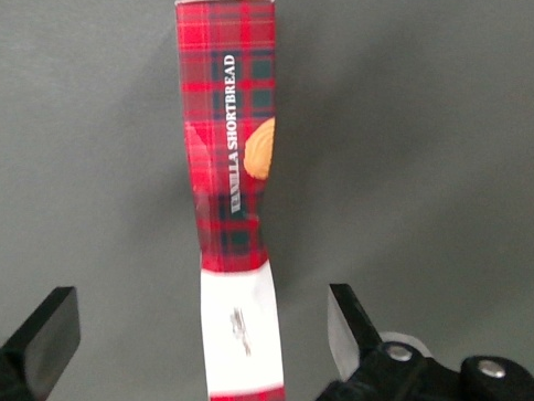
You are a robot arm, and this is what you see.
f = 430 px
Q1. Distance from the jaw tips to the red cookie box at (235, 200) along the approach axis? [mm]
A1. 38 mm

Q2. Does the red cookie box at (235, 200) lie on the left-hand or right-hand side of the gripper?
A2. right

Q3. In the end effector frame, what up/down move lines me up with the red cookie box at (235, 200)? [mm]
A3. up 24 mm

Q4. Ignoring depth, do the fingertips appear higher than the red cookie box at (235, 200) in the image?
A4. no

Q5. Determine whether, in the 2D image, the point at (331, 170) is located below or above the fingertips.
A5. above

